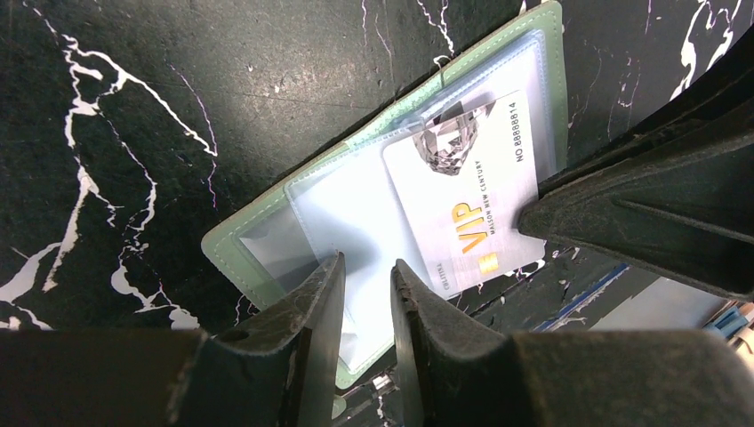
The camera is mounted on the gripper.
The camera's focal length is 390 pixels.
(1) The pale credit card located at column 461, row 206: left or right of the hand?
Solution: Right
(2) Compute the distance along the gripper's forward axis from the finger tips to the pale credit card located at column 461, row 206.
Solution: 0.8 inches
